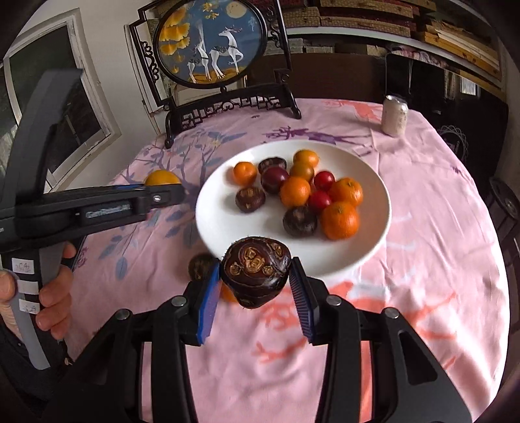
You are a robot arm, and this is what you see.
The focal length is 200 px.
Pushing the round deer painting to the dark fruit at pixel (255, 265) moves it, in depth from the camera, closer
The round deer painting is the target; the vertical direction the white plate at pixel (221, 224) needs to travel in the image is up.
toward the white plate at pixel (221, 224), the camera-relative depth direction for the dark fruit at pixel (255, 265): farther
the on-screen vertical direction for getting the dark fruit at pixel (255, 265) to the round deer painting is up
